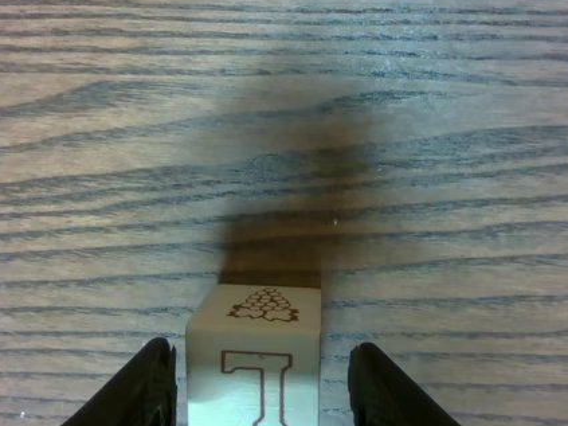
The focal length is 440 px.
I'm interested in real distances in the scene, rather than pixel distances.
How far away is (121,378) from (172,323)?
5.7cm

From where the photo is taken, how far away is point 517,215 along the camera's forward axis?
11.7cm

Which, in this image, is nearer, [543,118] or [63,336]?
[543,118]

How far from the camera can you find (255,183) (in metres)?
0.12

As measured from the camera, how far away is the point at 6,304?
135 millimetres

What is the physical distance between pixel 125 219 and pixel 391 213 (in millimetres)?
76

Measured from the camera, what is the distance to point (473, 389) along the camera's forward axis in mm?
126

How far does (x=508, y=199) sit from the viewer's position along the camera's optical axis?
0.12 metres

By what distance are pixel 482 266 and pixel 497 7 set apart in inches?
2.65

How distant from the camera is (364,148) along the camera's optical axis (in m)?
0.12

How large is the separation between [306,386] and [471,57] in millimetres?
91

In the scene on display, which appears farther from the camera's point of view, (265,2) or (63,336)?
(63,336)

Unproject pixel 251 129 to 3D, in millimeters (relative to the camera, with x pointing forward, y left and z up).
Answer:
(119, 9, 23)

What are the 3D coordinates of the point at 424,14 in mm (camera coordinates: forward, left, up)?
(111, -36, 51)

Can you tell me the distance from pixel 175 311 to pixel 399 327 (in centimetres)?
6.6

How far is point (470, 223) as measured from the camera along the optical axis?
0.388 feet

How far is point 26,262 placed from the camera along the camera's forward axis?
0.13 metres

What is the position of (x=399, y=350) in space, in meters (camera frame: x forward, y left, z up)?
(0.126, -0.033, -0.039)

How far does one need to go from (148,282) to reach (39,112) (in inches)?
2.32

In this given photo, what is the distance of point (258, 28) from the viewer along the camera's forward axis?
115 millimetres
